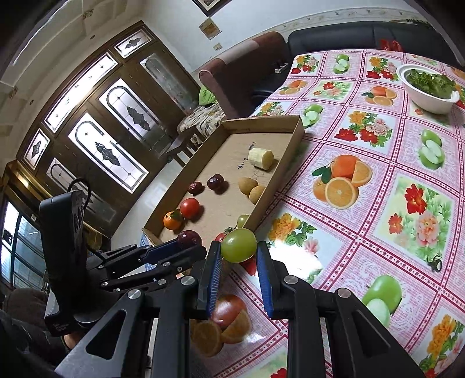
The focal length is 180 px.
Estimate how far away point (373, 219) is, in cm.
15.6
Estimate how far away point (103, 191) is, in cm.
245.1
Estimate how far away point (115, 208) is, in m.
2.68
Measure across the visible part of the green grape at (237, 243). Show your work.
Physical size ≈ 2.2 cm
Edge pixels: (232, 230), (244, 260)
Apparent size = √((244 − 232)² + (260 − 230)²) = 32 px
